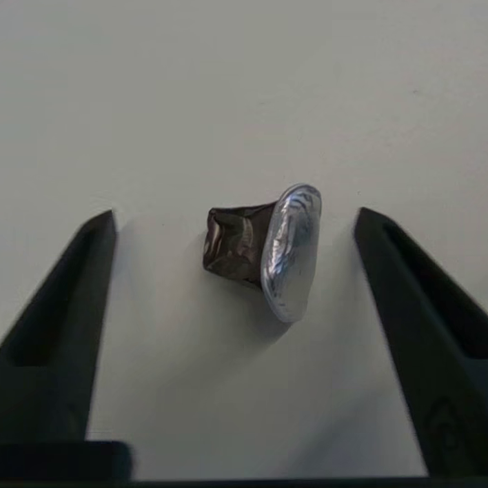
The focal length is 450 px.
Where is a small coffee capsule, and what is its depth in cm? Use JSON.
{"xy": [262, 237], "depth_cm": 11.1}
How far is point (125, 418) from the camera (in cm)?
13.4
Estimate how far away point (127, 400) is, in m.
0.135
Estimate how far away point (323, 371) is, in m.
0.131
